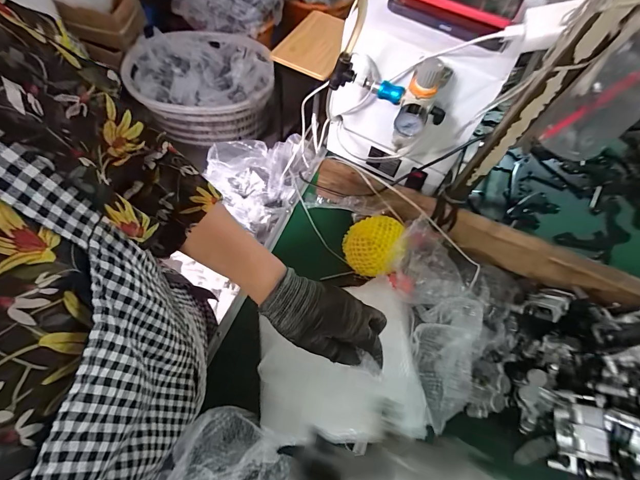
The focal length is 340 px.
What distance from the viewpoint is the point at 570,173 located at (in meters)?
0.76

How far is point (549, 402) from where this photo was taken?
0.52 meters

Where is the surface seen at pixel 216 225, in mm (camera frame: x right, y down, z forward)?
(-99, -13, 317)

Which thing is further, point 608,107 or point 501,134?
point 501,134

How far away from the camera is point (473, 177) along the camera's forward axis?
1.738ft

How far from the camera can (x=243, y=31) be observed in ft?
5.11

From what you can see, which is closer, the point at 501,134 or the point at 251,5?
the point at 501,134

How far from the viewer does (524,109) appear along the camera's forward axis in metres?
0.42

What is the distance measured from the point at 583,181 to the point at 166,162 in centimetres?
82.9

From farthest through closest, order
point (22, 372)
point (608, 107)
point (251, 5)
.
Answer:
1. point (251, 5)
2. point (608, 107)
3. point (22, 372)

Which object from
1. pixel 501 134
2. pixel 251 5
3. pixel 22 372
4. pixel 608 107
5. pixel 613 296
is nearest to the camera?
pixel 22 372

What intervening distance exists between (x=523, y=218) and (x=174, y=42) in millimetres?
1555

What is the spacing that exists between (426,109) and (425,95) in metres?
0.02

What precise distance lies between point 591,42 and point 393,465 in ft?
1.36

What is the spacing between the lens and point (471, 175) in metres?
0.53

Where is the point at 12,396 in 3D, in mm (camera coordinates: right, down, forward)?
(-151, 77, 154)

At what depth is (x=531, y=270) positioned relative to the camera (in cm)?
60.9

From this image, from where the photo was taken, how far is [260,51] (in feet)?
4.90

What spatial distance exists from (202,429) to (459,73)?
1.819ft

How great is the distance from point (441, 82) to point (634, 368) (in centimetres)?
50.4

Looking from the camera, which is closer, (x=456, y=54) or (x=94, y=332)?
(x=94, y=332)

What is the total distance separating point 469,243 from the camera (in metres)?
0.61

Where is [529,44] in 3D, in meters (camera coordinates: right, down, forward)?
(0.243, -0.227, 0.418)
